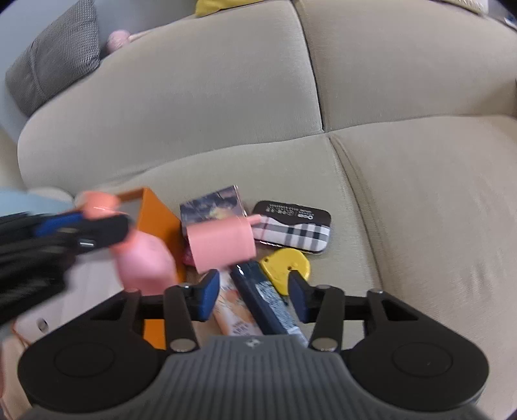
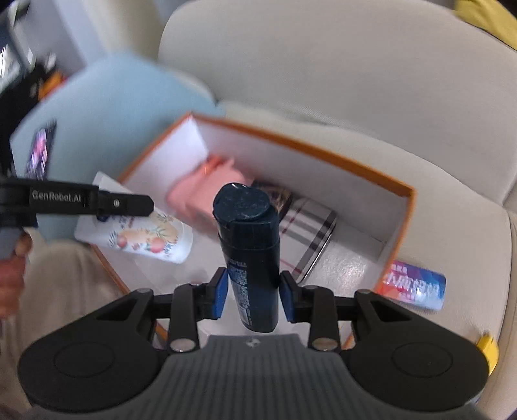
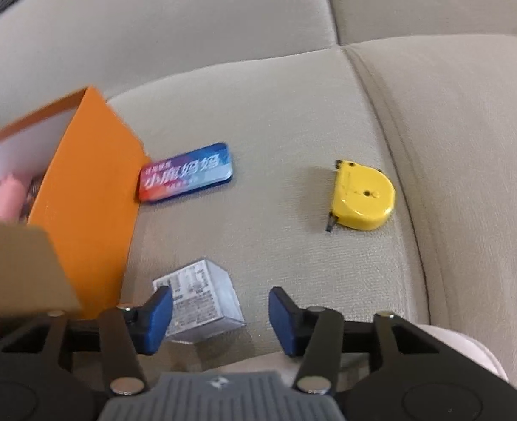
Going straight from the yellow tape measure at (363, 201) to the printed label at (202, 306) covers 5.3 in.
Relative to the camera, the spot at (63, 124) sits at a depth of 11.0 in.
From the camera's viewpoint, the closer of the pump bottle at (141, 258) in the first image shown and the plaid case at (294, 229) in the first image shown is the pump bottle.
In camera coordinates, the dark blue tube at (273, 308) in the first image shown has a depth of 9.5 in.
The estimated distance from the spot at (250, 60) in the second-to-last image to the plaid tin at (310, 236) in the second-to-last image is 16.9 in.
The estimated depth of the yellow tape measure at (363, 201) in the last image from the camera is 9.0 in.
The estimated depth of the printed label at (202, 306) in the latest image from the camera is 7.4 in.
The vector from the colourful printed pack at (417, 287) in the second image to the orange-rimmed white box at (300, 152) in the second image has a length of 8.1 in.
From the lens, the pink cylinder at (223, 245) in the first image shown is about 10.7 in away.
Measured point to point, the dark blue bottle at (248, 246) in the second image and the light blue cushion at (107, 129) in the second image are 15.5 in apart.
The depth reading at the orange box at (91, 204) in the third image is 8.9 in.
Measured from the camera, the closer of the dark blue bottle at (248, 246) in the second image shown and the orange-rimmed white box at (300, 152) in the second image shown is the dark blue bottle.
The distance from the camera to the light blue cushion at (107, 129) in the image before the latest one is 13.7 in.
